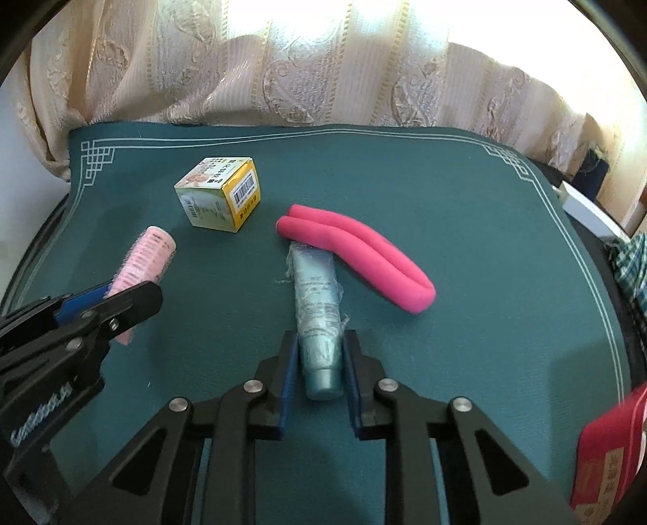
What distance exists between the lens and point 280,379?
8.5 cm

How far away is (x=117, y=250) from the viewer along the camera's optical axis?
190 mm

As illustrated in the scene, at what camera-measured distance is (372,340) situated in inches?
5.13

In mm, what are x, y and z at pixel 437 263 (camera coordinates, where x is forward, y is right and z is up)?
(159, 83, 9)

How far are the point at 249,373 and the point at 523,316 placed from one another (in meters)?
0.182

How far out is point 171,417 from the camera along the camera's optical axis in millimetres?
59

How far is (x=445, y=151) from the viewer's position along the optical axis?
10.04 inches

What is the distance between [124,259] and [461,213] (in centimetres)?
31.4

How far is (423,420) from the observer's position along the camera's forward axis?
60 mm

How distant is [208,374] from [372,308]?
102 mm

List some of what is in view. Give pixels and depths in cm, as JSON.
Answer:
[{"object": "teal tube", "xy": [318, 311], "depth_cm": 12.8}]

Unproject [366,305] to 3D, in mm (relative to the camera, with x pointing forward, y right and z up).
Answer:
(143, 28, -18)

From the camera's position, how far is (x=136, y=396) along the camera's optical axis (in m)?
0.110

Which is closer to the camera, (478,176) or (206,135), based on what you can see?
(478,176)

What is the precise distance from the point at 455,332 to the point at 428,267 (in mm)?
49

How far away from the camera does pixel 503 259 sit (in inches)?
6.24

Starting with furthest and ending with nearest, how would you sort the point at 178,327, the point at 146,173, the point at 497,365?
1. the point at 146,173
2. the point at 178,327
3. the point at 497,365

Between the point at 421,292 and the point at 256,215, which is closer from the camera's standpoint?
the point at 421,292
